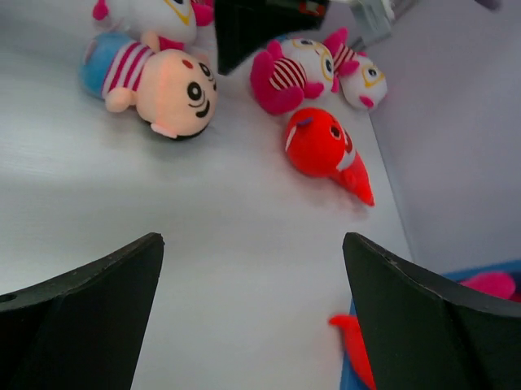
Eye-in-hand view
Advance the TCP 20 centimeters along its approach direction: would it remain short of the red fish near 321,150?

yes

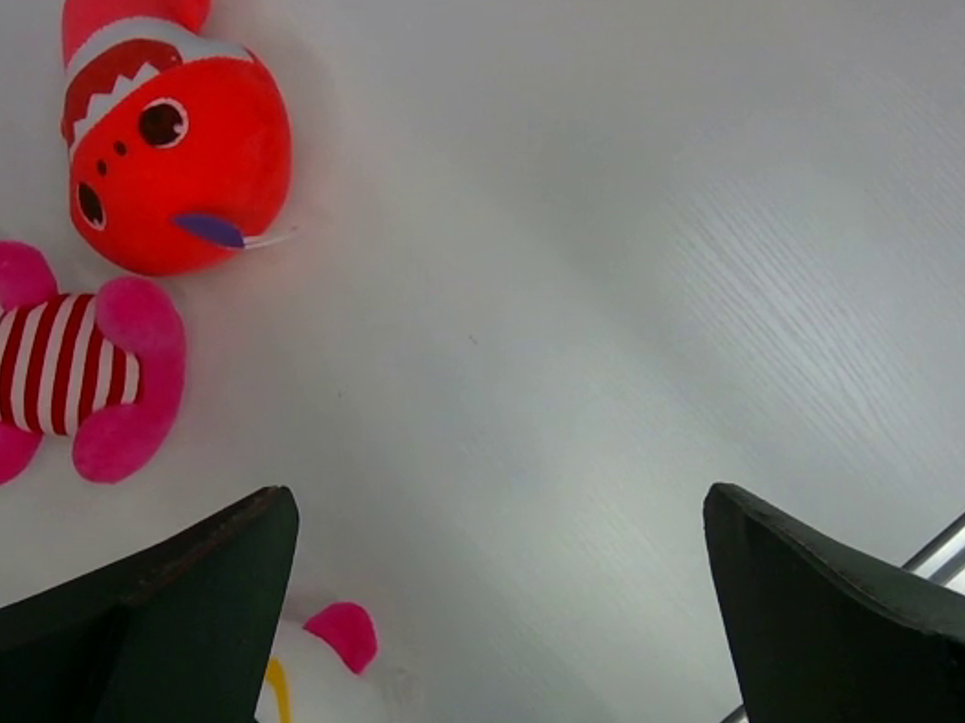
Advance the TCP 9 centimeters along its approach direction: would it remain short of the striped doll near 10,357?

yes

